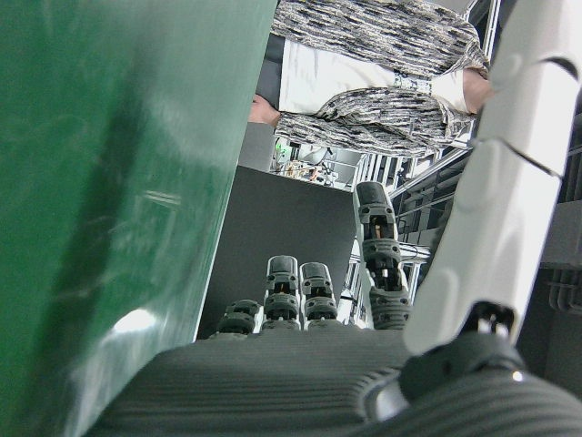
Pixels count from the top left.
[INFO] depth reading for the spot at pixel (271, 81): 50.3 inches
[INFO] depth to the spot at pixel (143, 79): 4.1 inches
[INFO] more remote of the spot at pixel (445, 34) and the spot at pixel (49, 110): the spot at pixel (445, 34)
